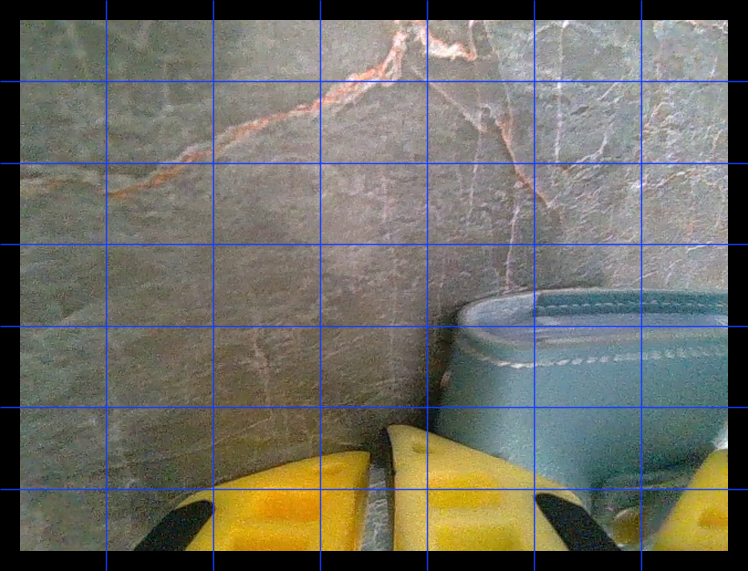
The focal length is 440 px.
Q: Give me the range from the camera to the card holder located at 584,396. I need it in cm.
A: 8.1 centimetres
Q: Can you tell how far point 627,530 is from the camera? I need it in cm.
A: 10.1 centimetres
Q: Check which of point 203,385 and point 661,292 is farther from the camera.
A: point 661,292
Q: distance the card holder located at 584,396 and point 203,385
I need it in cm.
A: 6.7 centimetres
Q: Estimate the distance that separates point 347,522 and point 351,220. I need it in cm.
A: 4.6 centimetres
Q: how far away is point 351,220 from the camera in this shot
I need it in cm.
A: 6.5 centimetres
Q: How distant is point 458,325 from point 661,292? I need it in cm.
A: 5.3 centimetres
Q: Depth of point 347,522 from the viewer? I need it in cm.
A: 6.5 centimetres
